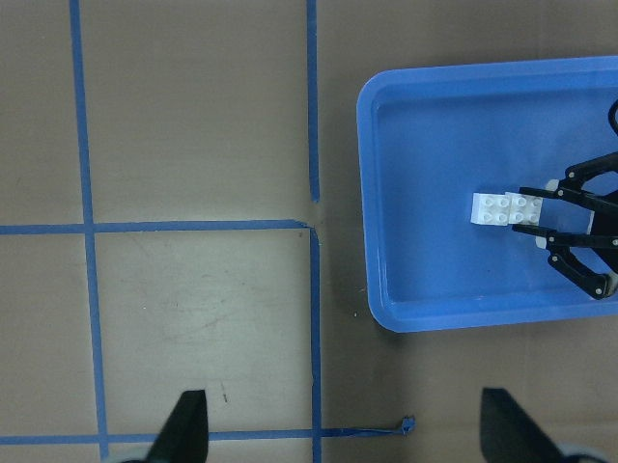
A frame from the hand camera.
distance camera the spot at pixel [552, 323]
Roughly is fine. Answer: ~50 cm
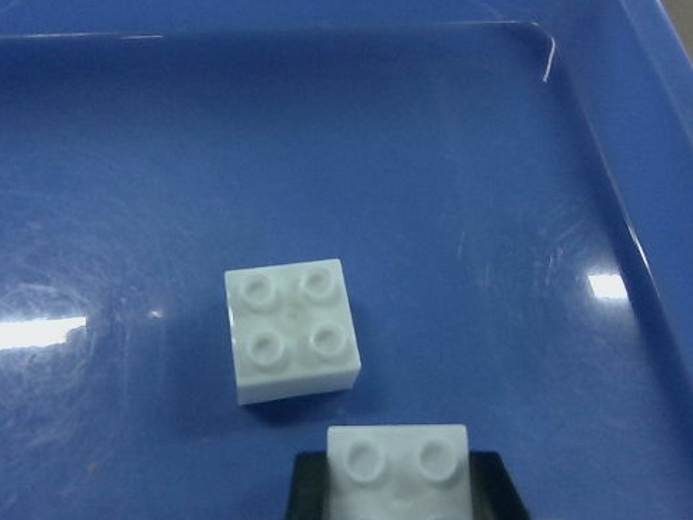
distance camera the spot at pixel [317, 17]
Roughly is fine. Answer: ~24 cm
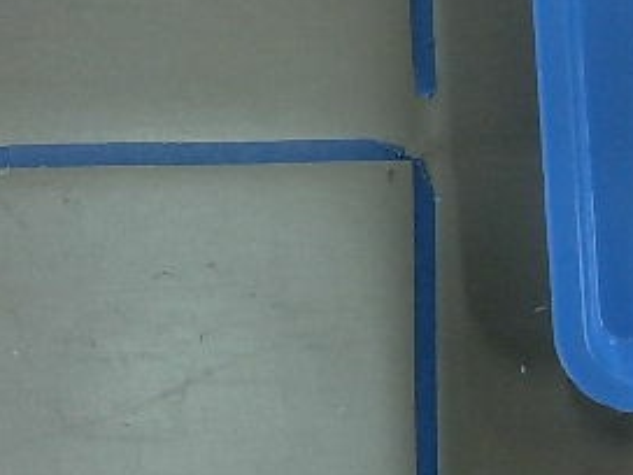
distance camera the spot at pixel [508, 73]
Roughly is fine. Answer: ~47 cm
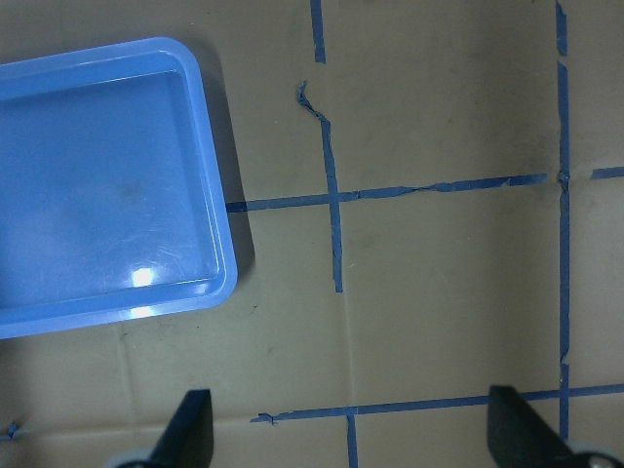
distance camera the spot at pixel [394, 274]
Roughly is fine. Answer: ~48 cm
